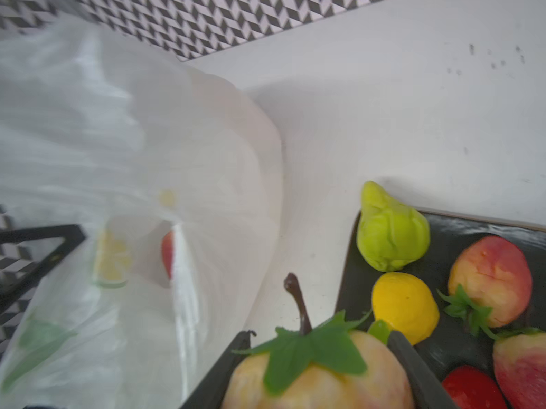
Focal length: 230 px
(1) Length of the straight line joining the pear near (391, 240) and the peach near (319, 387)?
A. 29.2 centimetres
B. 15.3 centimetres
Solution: B. 15.3 centimetres
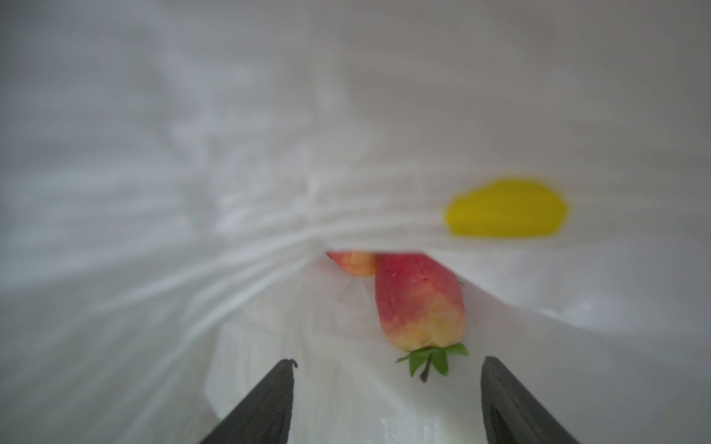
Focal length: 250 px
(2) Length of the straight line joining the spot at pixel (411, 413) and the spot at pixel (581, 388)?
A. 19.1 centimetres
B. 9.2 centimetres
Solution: B. 9.2 centimetres
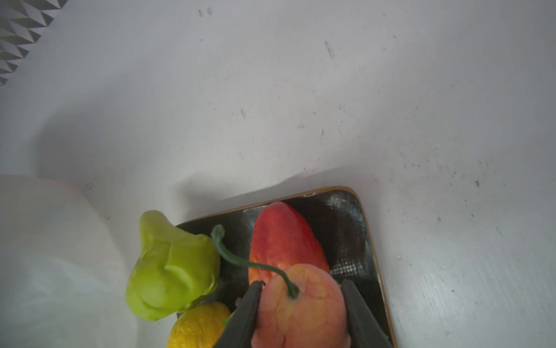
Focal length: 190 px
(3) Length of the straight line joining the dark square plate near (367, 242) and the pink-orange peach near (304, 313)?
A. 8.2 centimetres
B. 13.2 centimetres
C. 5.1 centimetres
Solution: A. 8.2 centimetres
